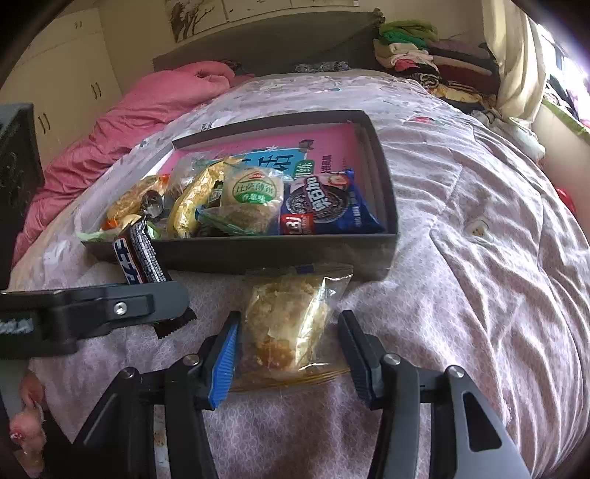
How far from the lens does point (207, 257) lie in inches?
5.46

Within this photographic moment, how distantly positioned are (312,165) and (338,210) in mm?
110

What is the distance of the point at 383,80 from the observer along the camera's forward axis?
2.022ft

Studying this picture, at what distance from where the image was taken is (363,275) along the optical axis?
0.422ft

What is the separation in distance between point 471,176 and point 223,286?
0.259 meters

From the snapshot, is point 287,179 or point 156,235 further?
point 156,235

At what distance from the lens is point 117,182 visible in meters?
0.324

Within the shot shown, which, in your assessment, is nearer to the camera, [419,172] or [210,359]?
[210,359]

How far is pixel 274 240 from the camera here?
116mm

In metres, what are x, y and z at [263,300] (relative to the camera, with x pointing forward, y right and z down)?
(0.110, -0.014, 0.021)

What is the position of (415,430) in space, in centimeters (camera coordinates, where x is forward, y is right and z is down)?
(4.1, 3.3, 4.7)

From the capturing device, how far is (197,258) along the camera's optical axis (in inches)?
5.57

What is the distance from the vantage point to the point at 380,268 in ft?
0.399

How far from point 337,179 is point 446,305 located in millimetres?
105

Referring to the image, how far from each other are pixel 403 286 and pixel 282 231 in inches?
3.07

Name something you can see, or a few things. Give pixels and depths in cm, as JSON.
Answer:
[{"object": "bed", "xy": [479, 221], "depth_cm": 15.0}]

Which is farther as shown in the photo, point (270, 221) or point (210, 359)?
point (270, 221)

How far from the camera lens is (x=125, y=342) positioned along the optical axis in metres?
0.126
